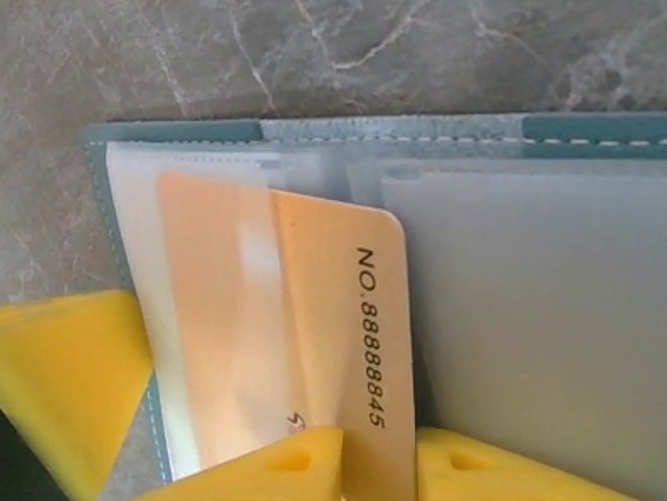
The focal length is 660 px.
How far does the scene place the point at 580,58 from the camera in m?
0.066

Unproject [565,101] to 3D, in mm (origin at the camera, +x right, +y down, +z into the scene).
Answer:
(25, -16, 69)

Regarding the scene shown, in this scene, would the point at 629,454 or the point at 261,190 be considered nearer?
the point at 629,454

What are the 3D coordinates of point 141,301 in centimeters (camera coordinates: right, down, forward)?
(-3.8, 1.0, 13.4)

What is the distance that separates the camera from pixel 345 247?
0.287 feet

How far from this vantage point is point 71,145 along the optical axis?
0.486 feet

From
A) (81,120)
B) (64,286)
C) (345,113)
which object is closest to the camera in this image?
(345,113)

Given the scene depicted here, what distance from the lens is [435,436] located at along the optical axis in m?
0.086

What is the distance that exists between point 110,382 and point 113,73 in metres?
0.058

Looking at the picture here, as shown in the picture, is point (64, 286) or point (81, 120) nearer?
point (81, 120)

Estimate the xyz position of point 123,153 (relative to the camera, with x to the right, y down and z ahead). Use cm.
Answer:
(-3.9, -1.8, 12.5)

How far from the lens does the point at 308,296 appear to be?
9.6 centimetres

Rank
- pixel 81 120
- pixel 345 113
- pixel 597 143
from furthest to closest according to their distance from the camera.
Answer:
pixel 81 120 > pixel 345 113 > pixel 597 143

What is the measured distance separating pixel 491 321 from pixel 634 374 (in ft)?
0.057

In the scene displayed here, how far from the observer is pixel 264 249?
10.0 centimetres

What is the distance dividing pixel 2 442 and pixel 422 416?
0.065 metres

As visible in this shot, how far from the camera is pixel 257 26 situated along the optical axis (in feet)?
0.317

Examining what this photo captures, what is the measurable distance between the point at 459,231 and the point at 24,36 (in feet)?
0.382

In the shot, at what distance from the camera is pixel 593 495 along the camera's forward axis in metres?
0.069

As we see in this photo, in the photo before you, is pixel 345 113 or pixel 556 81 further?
pixel 345 113

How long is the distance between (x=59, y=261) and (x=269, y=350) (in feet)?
0.298

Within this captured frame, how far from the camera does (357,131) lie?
90 mm
